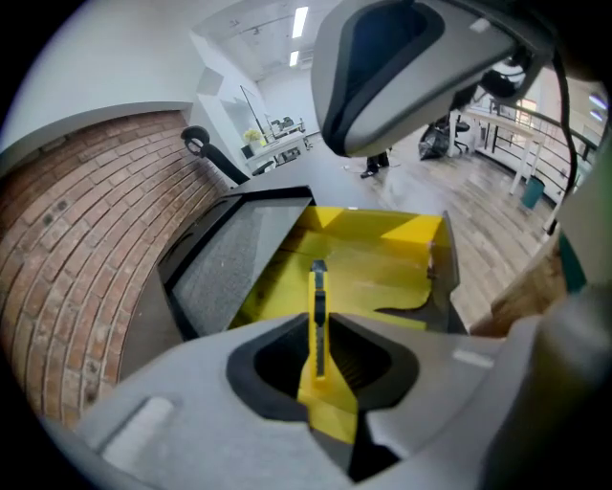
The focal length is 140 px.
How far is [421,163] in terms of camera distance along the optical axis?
1.588 m

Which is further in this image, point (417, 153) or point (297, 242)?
point (417, 153)

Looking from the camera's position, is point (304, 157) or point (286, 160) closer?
point (304, 157)

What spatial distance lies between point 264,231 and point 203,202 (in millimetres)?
963

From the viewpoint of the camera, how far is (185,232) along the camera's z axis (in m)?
0.238

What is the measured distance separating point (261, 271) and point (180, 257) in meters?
0.167

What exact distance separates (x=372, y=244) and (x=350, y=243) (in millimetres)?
29

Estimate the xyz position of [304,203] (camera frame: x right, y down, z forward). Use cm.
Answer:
(-0.8, -5.0, 17.7)

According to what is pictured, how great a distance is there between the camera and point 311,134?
146.47 inches

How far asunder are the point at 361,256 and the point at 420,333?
0.125 meters

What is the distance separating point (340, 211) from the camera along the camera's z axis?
176mm

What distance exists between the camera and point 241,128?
5.160ft

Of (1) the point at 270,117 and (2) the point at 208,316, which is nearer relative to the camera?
(2) the point at 208,316

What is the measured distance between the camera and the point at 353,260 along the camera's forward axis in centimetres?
17.5

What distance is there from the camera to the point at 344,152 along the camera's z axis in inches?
2.45

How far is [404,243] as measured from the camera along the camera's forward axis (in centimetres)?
16.2

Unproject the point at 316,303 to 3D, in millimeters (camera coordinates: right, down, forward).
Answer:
(4, 53, 120)

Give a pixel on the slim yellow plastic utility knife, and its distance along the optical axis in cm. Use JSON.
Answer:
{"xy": [316, 300], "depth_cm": 12.1}
